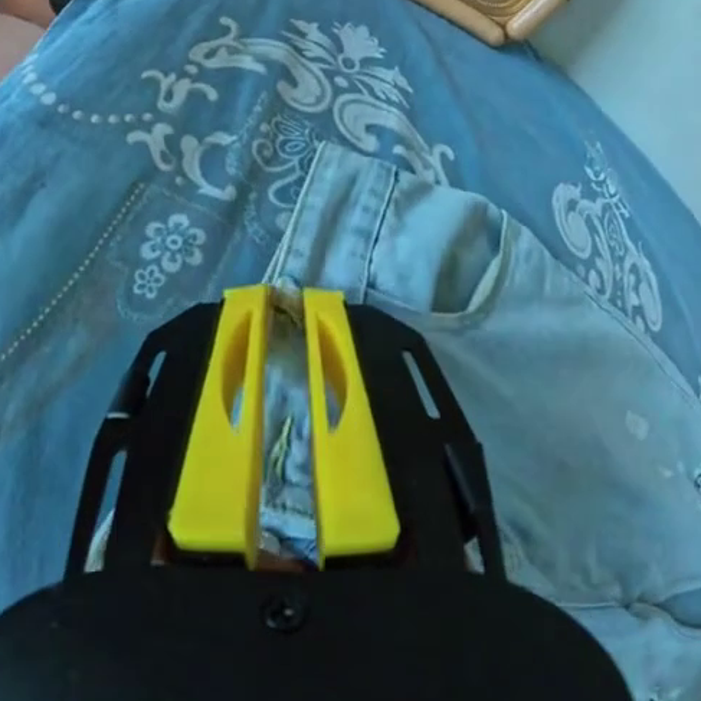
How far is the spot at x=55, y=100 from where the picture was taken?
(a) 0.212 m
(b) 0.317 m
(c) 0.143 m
(a) 0.212 m
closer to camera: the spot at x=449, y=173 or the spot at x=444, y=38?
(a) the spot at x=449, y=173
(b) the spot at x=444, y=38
(a) the spot at x=449, y=173
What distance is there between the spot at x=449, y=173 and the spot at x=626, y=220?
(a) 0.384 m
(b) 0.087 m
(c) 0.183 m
(a) 0.384 m
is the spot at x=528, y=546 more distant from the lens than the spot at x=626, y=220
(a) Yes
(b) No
(b) No
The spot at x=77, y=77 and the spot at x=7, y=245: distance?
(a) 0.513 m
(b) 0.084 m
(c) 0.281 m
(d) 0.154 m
(d) 0.154 m
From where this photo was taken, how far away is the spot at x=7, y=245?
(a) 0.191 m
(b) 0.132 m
(a) 0.191 m
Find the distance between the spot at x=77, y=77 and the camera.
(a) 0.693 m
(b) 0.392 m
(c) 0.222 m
(c) 0.222 m
